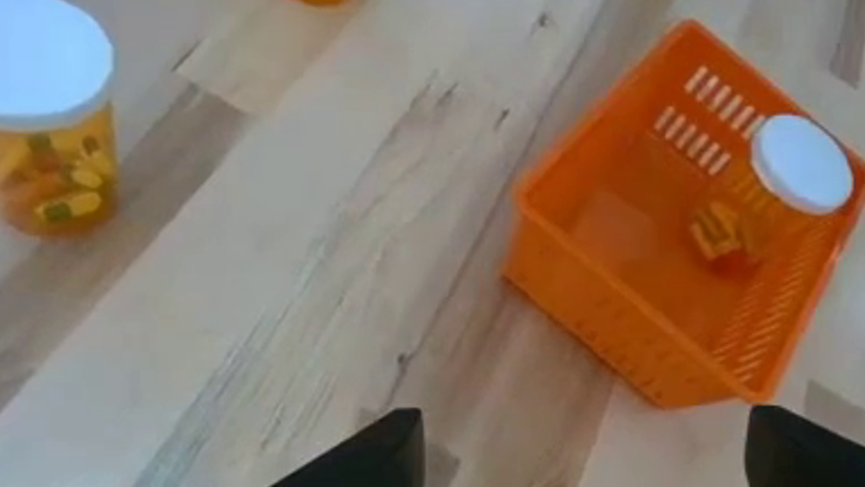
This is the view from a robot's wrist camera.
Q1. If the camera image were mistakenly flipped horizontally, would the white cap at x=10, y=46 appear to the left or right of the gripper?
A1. Right.

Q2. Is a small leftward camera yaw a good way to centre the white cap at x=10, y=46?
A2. Yes.

